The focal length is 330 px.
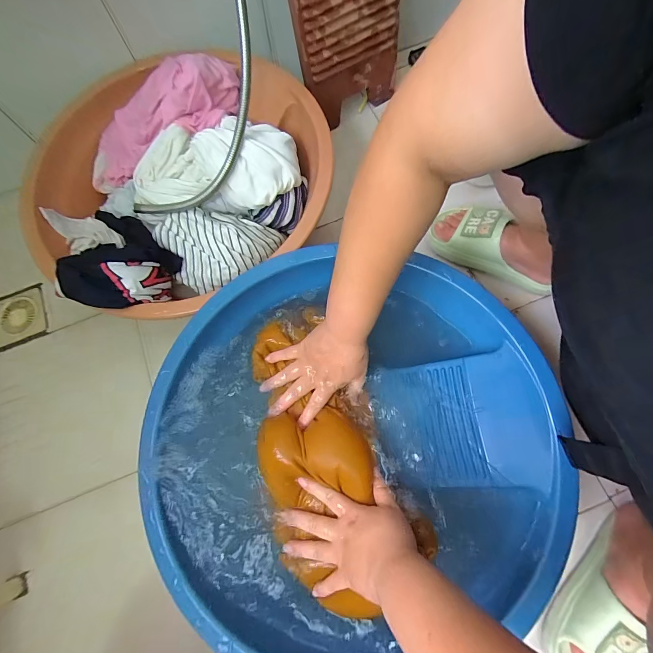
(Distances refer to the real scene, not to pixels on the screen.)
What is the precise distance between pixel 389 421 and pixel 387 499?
8.5 centimetres

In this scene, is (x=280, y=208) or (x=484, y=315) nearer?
(x=484, y=315)

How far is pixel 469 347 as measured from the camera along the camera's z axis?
1.458 ft

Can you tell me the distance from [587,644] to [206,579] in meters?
0.465

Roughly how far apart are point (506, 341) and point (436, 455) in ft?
0.547

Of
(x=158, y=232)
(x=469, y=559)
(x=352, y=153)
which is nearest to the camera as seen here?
(x=469, y=559)

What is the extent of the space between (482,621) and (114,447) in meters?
0.589

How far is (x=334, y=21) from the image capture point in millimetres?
552

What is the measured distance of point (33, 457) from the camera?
22.51 inches

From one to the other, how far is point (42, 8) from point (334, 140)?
1.710 feet

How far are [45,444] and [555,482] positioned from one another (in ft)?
2.565

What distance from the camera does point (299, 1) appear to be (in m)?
0.505

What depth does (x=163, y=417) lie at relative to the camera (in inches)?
15.93

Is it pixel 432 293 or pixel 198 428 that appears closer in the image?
pixel 198 428

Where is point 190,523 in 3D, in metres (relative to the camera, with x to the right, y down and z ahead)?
(-0.156, 0.226, 0.376)

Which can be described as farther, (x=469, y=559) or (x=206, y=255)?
(x=206, y=255)

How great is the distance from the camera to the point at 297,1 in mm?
504

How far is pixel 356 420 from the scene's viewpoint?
40.5cm

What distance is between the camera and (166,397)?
0.413m

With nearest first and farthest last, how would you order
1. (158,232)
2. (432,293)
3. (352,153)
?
(432,293)
(158,232)
(352,153)

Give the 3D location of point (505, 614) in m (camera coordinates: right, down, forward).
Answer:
(0.182, 0.294, 0.335)

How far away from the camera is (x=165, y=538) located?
37.1 cm

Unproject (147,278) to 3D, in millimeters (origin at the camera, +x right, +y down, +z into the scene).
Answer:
(-252, -67, 462)
